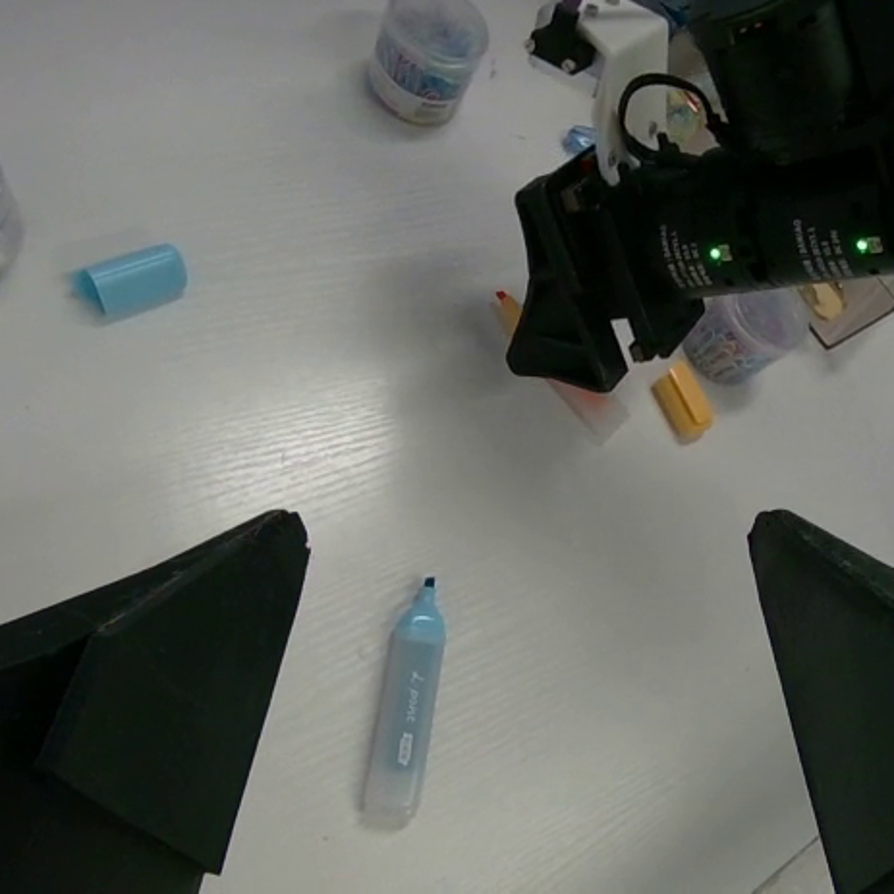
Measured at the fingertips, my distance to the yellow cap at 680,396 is 12 inches.
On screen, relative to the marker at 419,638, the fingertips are higher.
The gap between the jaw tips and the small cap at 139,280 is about 11 inches.
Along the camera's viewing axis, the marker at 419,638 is 13 inches out.
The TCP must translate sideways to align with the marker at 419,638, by 2 inches to the left.
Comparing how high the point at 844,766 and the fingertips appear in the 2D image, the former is lower.
